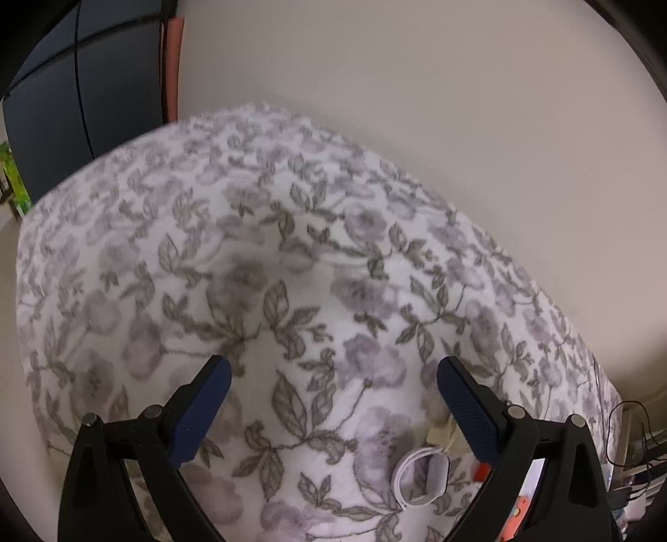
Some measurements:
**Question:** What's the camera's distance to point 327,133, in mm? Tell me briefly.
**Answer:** Looking through the camera, point 327,133 is about 481 millimetres away.

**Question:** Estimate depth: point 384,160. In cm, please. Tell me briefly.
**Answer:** From the viewpoint of this photo, point 384,160 is 45.9 centimetres away.

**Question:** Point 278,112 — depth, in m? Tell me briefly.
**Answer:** In camera coordinates, point 278,112 has a depth of 0.518 metres.

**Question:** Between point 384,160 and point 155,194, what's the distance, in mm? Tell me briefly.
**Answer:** Measured in 3D, the distance from point 384,160 to point 155,194 is 416 millimetres.

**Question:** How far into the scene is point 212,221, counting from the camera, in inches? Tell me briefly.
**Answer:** Looking through the camera, point 212,221 is about 11.3 inches away.

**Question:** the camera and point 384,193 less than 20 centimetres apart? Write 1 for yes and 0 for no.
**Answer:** 0

